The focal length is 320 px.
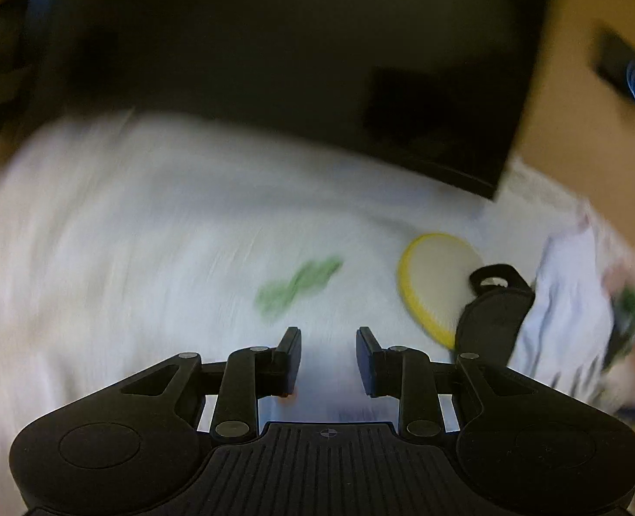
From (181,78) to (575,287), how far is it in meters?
0.450

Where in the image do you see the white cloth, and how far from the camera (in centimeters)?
(152,252), 22.7 centimeters

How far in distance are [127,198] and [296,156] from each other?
0.193 meters

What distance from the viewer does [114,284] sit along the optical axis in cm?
21.6

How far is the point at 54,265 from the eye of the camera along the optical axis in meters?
0.201

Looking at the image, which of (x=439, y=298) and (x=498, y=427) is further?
(x=439, y=298)

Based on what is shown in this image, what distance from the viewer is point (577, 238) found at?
0.191 m

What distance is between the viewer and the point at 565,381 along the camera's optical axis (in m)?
0.177

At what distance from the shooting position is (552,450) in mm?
44

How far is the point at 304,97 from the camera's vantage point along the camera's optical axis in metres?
0.316

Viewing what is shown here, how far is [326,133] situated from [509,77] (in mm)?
207

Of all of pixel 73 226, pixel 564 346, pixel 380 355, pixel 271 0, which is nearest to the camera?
pixel 380 355

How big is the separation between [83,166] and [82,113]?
0.776ft

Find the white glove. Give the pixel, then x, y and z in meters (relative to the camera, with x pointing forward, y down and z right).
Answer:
(564, 295), at (0.182, 0.028, 0.176)

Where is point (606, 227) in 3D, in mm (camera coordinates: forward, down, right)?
(400, -50, 505)

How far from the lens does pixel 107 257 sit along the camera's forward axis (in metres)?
0.218

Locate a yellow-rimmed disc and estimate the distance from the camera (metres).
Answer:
[439, 273], 0.235 metres

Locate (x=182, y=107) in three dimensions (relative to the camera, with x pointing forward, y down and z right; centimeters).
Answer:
(35.0, -18.6, -17.0)

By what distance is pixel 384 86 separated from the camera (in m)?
0.289

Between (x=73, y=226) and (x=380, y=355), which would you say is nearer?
(x=380, y=355)
